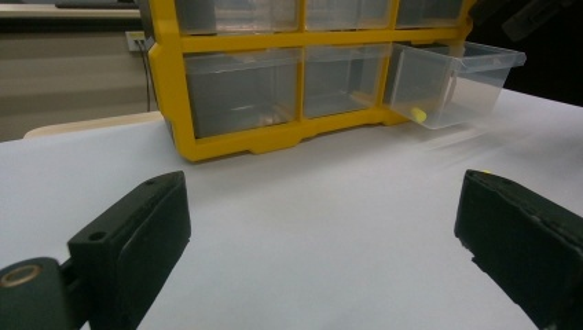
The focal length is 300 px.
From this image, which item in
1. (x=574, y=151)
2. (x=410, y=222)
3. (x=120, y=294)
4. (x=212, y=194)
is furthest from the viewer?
(x=574, y=151)

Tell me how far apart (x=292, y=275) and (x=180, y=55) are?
189 millimetres

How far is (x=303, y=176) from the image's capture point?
0.290m

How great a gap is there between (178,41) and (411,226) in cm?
23.4

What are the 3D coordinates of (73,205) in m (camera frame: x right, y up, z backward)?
(-0.178, -0.033, -0.242)

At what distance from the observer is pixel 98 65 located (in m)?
1.412

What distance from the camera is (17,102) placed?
1.333 meters

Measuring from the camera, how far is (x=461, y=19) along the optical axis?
39.0 cm

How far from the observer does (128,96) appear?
153.5 cm

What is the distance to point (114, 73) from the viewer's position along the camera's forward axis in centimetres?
145.9

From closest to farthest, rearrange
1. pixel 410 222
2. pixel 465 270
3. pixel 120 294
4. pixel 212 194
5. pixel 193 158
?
pixel 120 294, pixel 465 270, pixel 410 222, pixel 212 194, pixel 193 158

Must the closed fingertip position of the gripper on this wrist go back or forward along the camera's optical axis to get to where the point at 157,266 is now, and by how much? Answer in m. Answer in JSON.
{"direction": "back", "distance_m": 0.039}

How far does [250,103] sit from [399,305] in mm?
227

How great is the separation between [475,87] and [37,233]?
0.430 m

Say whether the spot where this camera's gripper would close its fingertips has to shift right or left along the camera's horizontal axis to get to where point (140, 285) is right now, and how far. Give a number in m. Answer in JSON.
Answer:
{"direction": "left", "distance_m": 0.044}

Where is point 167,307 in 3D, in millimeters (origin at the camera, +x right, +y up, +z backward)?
(-71, -81, -169)

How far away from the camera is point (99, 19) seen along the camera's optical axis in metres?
1.336

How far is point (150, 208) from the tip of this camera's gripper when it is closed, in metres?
0.060

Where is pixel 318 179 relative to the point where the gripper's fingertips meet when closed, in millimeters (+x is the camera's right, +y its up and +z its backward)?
(16, -6, -173)

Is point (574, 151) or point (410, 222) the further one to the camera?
point (574, 151)

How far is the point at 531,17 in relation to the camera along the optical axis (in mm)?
284

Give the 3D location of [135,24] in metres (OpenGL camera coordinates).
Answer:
(-0.743, 0.671, -1.407)

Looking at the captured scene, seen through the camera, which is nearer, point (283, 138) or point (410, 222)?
point (410, 222)

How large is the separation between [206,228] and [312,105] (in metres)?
0.193

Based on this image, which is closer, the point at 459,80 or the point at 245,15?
the point at 245,15

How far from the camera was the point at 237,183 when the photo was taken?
27.6 cm
